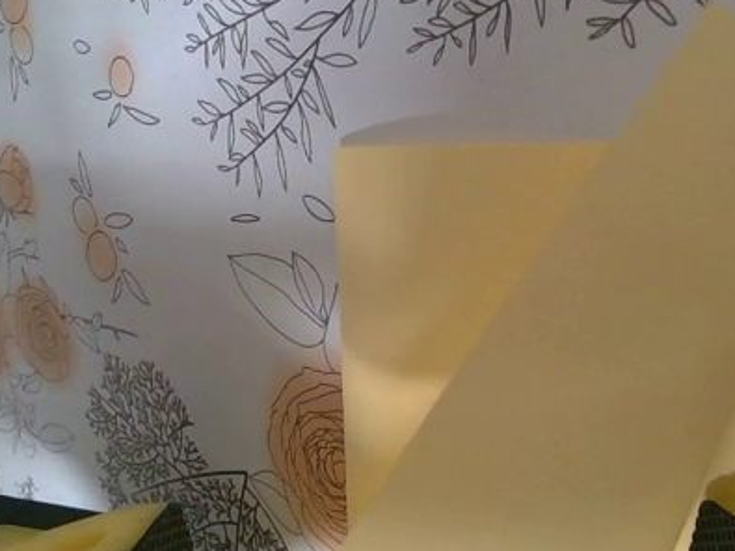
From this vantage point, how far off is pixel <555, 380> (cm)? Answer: Approx. 8.3 cm
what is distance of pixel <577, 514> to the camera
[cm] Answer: Approx. 8.4 cm
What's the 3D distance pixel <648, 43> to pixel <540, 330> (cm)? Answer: Approx. 3.6 cm
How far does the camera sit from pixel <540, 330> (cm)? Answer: Approx. 8.4 cm
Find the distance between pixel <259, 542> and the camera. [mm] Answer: Approx. 156 mm
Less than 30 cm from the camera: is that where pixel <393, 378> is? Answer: Yes
